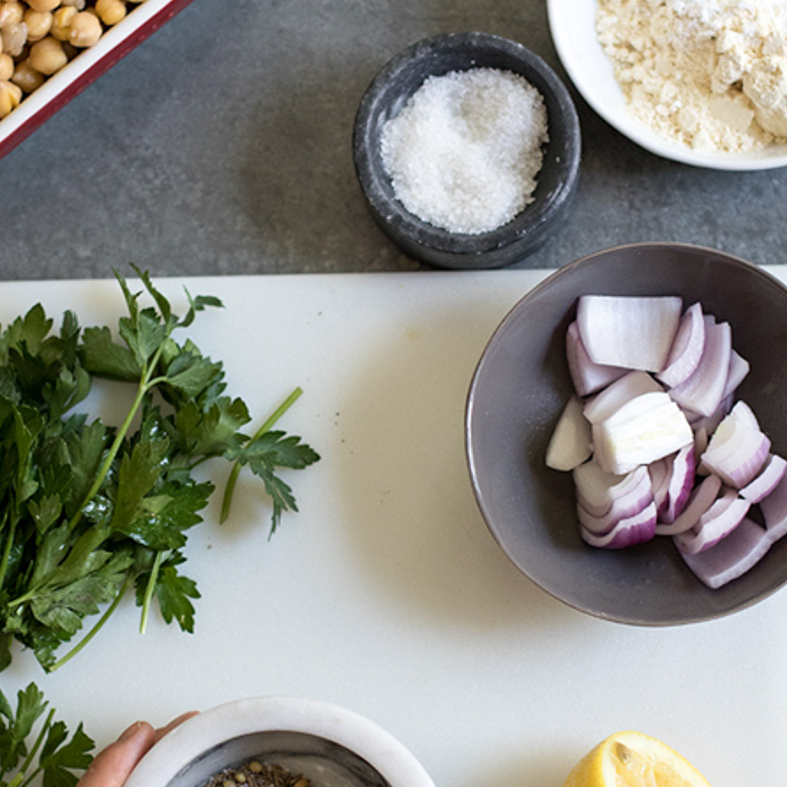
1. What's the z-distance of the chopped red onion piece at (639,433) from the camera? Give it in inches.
22.4 inches
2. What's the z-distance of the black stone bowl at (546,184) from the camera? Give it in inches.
23.5 inches
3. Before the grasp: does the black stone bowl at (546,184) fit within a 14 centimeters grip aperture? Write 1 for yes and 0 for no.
1
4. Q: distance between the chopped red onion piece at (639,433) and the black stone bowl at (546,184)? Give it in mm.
101 millimeters
